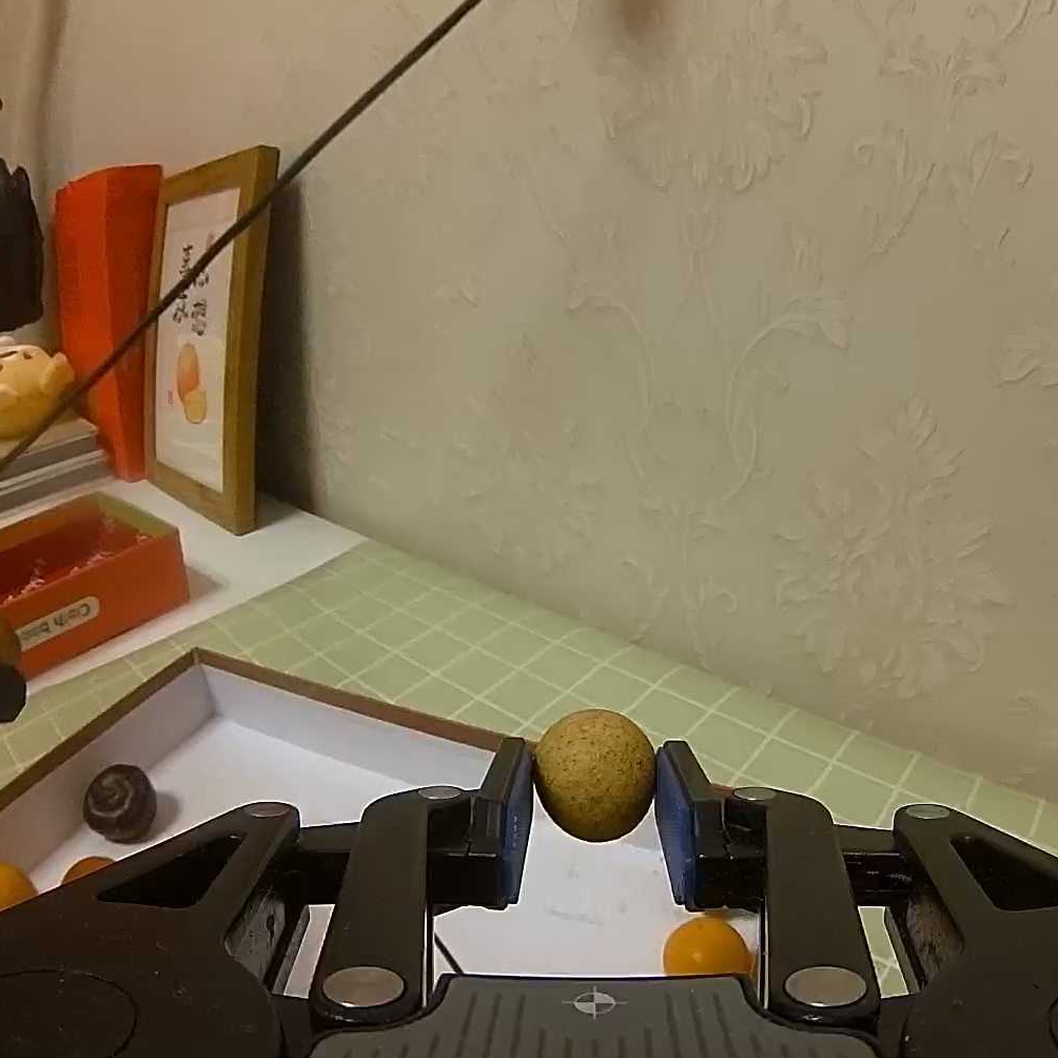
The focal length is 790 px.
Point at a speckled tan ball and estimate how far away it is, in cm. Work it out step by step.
Position in the image: (592, 774)
Opposite edges: (594, 708), (594, 842)
Apparent size = 842 - 708 = 134 px
Actual size ~ 2.4 cm
Distance from the camera = focal length * actual size / apparent size = 790 * 2.4 / 134 = 14.1 cm
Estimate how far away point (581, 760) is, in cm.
13.4
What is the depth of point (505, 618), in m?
0.526
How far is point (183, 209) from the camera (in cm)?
67.1
